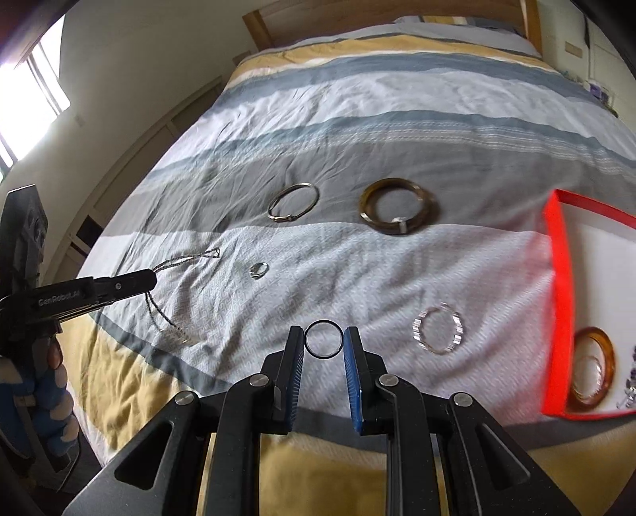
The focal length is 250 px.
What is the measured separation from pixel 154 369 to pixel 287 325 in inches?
7.19

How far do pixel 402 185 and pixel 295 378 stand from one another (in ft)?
0.763

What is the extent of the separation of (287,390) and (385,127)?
0.385 m

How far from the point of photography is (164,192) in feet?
1.525

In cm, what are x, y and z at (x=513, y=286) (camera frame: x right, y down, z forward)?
(16.5, 1.3, 16.6)

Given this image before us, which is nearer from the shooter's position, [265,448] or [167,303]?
[265,448]

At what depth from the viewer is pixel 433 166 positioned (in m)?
0.257

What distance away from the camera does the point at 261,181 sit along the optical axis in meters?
0.347

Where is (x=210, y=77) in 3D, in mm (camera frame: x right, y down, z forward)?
(-891, -1520, 1320)

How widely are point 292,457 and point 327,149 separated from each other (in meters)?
0.379

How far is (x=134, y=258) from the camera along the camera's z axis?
36.3 cm

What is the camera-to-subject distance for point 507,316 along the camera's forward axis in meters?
0.156

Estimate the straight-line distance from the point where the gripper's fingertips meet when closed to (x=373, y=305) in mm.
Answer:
79

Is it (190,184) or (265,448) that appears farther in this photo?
(190,184)

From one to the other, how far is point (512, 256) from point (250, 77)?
124.9cm

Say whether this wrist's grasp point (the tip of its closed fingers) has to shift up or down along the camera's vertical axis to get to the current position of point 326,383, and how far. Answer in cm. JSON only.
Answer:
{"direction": "down", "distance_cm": 5.0}

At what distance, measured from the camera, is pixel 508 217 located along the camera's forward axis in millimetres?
195

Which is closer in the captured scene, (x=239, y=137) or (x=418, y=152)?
(x=418, y=152)

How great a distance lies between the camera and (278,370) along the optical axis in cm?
8.9

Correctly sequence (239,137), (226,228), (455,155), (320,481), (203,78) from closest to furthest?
(320,481) < (455,155) < (226,228) < (239,137) < (203,78)

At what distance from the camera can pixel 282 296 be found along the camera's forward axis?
8.95 inches

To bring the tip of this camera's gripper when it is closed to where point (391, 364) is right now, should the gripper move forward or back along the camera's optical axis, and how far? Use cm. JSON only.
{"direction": "forward", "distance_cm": 4.0}

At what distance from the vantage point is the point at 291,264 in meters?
0.245

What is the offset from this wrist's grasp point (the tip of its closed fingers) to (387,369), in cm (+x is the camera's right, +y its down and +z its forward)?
(4.6, 3.7, 3.9)

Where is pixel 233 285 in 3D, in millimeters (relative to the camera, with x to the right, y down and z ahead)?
(-98, 15, 255)

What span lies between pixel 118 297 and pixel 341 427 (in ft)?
0.651

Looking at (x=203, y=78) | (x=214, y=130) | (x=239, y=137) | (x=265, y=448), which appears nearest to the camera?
(x=265, y=448)
